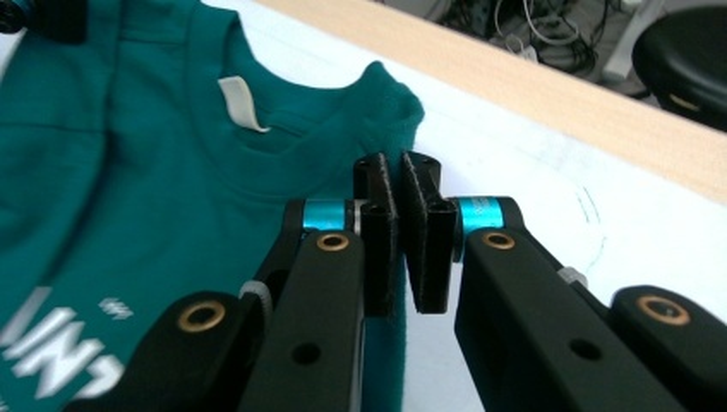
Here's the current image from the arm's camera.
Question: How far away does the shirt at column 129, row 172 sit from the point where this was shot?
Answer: 19.6 cm

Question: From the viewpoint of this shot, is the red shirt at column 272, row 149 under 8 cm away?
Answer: no red shirt in view

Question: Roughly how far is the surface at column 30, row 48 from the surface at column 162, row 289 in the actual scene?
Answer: 13.7 cm

